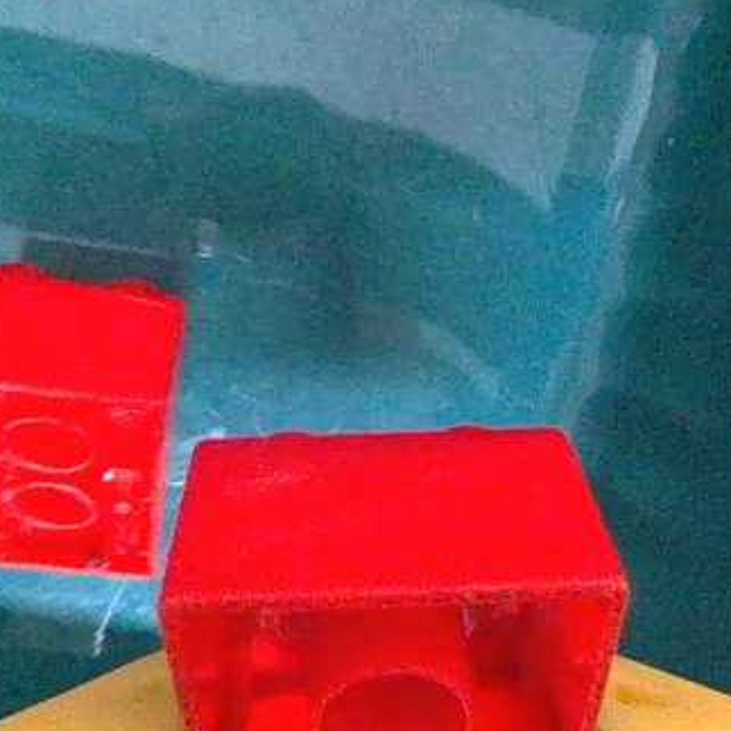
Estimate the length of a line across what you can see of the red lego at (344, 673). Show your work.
Actual size: about 3.1 cm
Edges: (173, 673), (605, 673)
Size in pixels = 605 - 173 = 432 px
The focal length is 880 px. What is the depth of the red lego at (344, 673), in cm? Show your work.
Distance = focal length * actual size / size in pixels = 880 * 3.1 / 432 = 6.3 cm
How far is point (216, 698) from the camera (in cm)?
6.4
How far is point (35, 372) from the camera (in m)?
0.114
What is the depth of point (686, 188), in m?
0.141
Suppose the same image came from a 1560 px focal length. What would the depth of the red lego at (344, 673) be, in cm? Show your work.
Distance = focal length * actual size / size in pixels = 1560 * 3.1 / 432 = 11.2 cm
